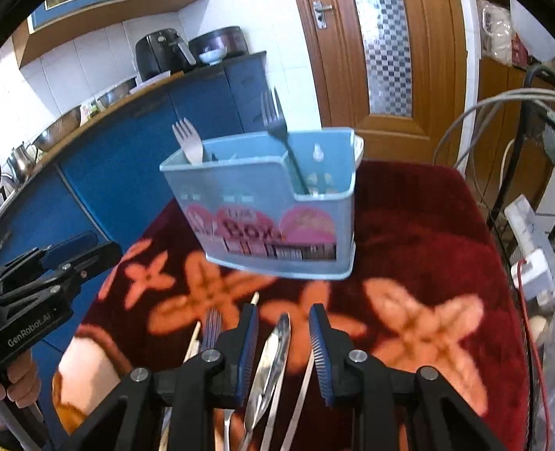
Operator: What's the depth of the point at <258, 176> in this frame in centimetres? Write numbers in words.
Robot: Nineteen centimetres
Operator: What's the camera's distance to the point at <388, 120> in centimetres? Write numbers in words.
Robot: One hundred twenty-one centimetres
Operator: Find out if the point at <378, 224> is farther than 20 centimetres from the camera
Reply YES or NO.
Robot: YES
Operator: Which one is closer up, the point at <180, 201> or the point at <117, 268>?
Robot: The point at <180, 201>
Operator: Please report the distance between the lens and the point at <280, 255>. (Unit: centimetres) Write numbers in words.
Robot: Twenty-five centimetres
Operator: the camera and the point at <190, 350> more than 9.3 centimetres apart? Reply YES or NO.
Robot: YES
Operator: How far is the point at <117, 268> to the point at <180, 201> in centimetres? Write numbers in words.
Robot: Twenty centimetres
